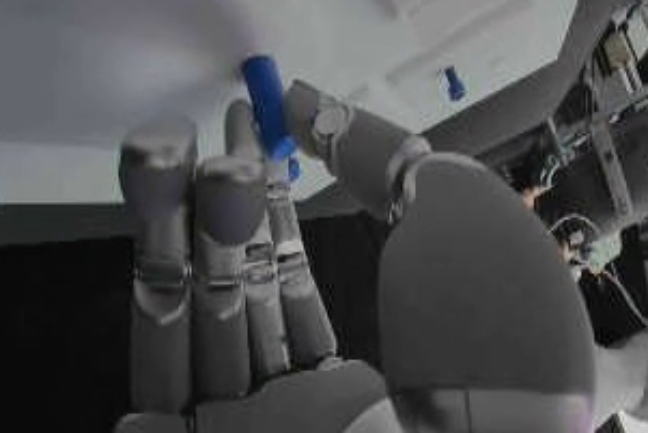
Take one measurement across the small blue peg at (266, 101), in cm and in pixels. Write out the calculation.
Physical size ≈ 4.6 cm
Edge pixels: (257, 57), (279, 161)
Size in pixels = sqrt((279 - 257)^2 + (161 - 57)^2) = 106 px
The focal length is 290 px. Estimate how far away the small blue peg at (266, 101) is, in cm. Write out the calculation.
Depth = focal length * physical size / size in pixels = 290 * 4.6 / 106 = 12.6 cm
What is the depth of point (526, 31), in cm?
19.6
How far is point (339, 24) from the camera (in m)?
0.150
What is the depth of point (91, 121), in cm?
13.4
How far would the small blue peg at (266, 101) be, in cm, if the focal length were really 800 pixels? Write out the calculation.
Depth = focal length * physical size / size in pixels = 800 * 4.6 / 106 = 34.7 cm
